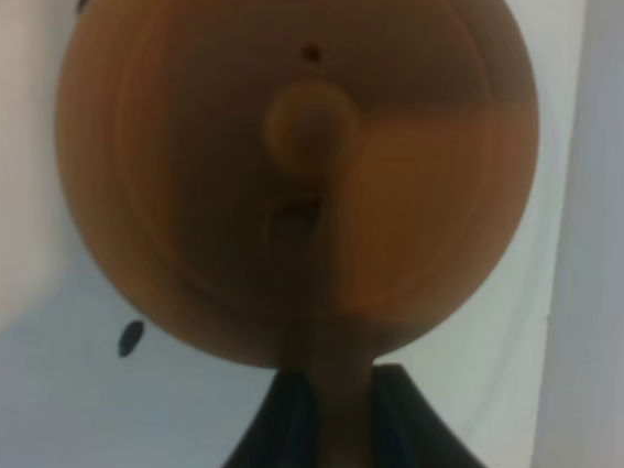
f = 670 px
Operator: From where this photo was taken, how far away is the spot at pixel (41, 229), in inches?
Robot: 5.8 in or so.
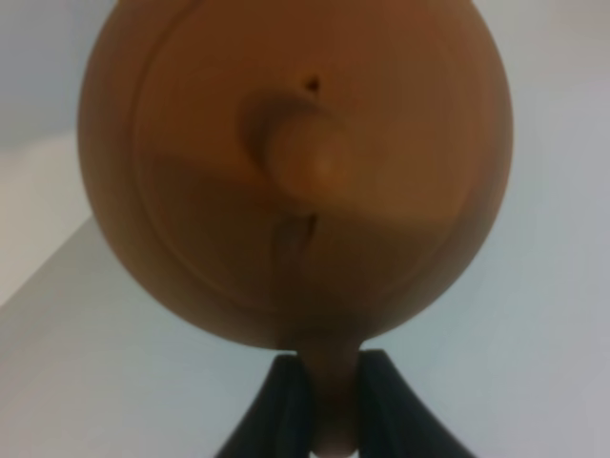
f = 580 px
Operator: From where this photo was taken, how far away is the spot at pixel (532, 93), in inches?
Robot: 10.6 in or so.
